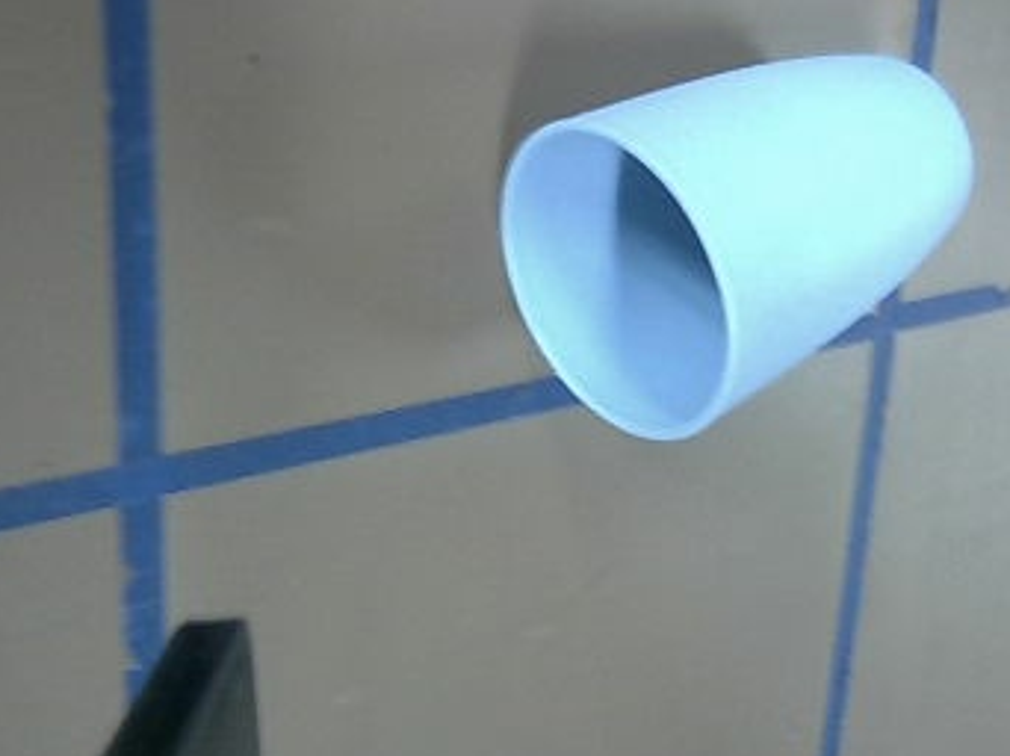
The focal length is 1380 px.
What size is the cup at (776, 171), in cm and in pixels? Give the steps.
Real size ≈ 12.2 cm
Edges: (536, 338), (922, 70)
Size in pixels = √((922 - 536)² + (338 - 70)²) = 470 px
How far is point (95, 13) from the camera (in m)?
0.270
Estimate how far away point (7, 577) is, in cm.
29.1
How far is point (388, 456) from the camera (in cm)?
34.0
